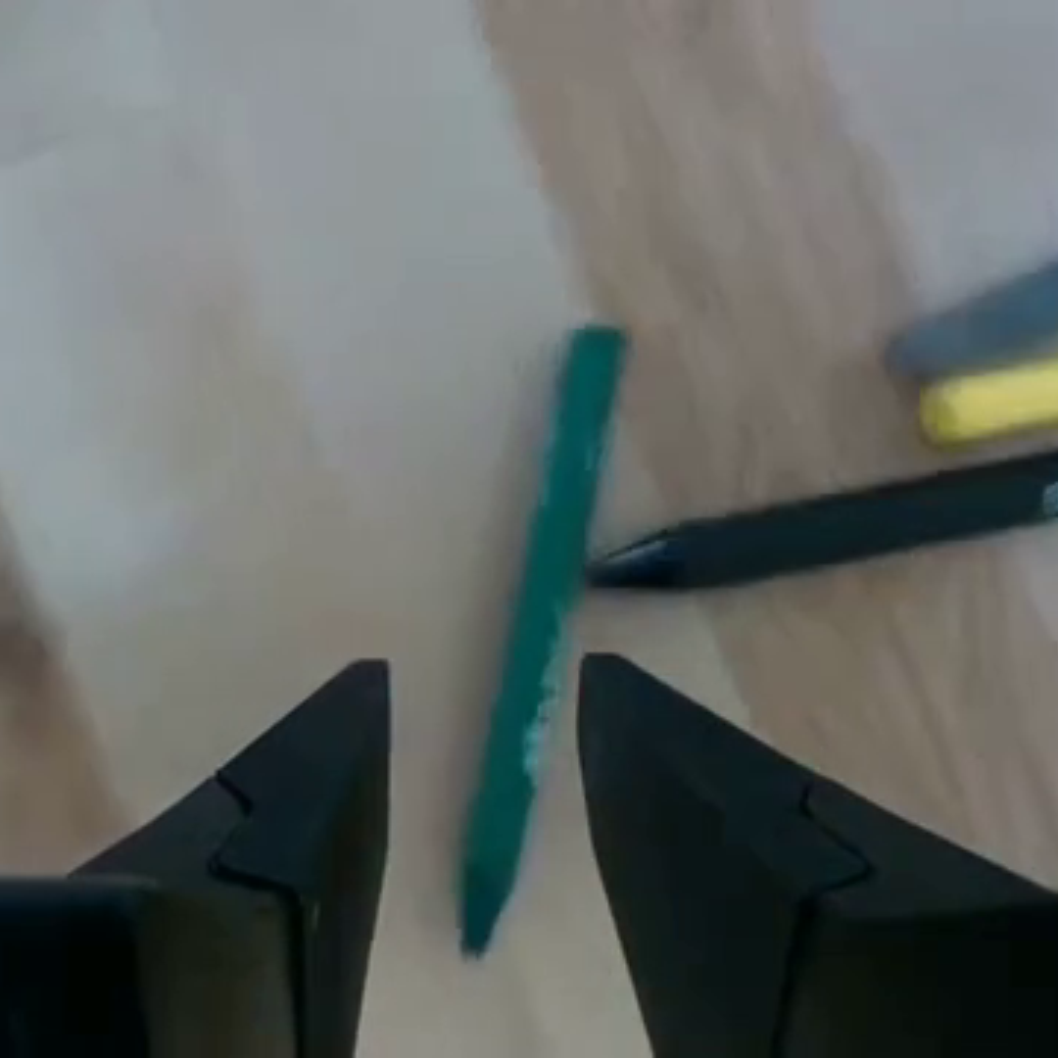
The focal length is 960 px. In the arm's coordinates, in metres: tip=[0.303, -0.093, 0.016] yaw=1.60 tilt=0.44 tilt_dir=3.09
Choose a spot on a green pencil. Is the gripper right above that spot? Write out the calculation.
Green pencil: at (536, 630)
Where the gripper would land: (470, 689)
Error right in the image ≈ 0.009 m
Error up in the image ≈ 0.009 m
Image right, in the arm's axes = (cos(yaw), sin(yaw)) = (cos(1.60), sin(1.60)) = (-0.029, 1.000)
Image up, in the arm's axes = (-sin(yaw), cos(yaw)) = (-1.000, -0.029)
Move = error right × image right + error up × image up = 0.009 × (-0.029, 1.000) + 0.009 × (-1.000, -0.029) = (-0.009, 0.009) m
Goal = tip + move = (0.303, -0.093) + (-0.009, 0.009) = (0.294, -0.084) m
Length of the move = √((-0.009)² + 0.009²) = 0.013 m
Lined up (within 0.02 m)? 0.013 < 0.02, so yes
